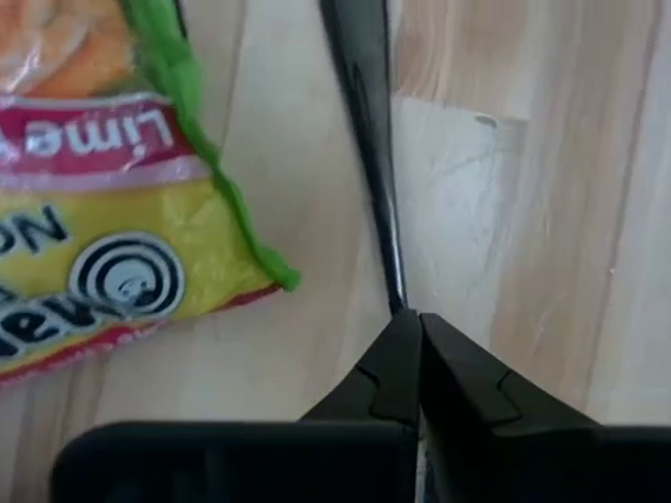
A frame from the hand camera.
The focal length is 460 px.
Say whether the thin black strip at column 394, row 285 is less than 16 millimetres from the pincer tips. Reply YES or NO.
NO
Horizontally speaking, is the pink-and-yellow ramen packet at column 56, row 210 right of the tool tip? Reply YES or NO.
NO
